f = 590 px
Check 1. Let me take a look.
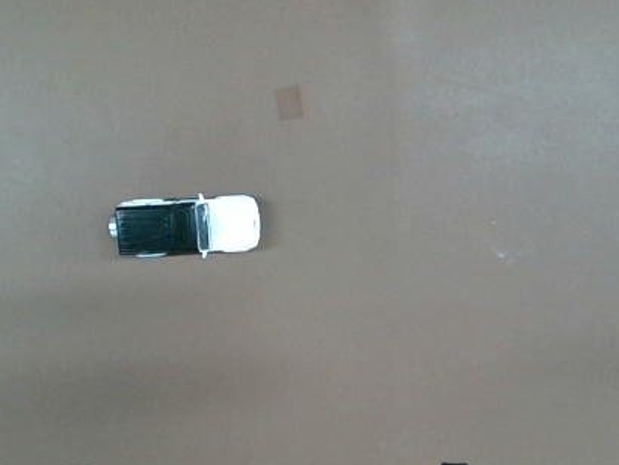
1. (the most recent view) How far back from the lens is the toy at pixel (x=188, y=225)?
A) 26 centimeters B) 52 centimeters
B
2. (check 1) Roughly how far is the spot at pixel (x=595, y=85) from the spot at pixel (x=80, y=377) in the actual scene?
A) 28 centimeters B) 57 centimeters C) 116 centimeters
B
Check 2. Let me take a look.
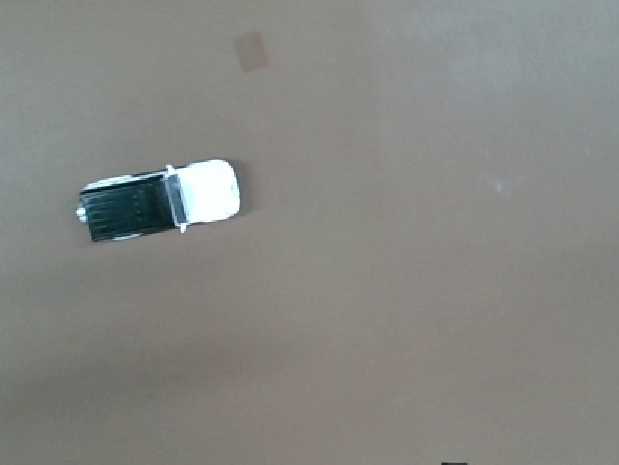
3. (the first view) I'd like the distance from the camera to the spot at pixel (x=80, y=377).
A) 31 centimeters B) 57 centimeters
B
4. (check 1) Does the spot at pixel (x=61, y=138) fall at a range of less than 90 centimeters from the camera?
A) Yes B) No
A
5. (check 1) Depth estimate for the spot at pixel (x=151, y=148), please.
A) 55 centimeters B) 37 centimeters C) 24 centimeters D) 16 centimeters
A
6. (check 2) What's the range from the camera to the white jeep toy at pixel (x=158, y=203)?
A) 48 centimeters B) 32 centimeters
A
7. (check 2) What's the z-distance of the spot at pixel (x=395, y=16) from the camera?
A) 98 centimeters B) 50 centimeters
B
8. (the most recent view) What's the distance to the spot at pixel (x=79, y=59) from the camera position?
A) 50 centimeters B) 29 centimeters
A
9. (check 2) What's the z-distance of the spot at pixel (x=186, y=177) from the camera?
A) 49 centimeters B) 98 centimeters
A
